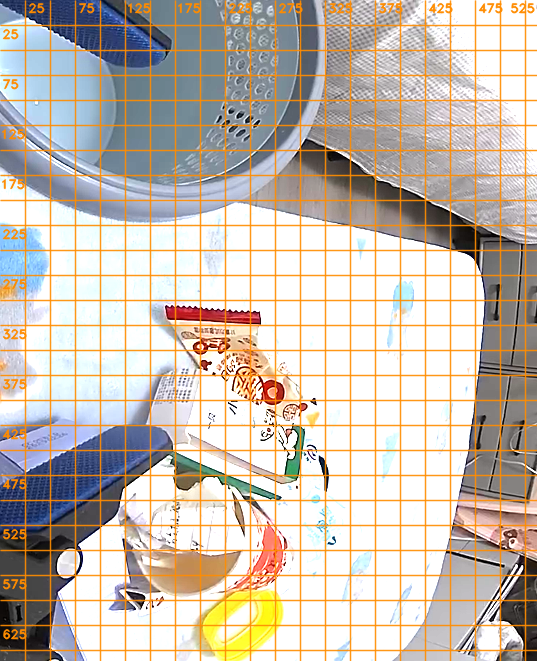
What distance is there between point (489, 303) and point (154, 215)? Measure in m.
1.505

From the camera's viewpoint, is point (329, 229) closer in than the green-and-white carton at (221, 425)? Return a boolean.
False

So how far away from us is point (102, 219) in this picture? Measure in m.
0.197

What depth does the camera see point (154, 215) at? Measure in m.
0.204

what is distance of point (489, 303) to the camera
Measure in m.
1.452

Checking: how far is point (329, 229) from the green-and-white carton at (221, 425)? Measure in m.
0.171

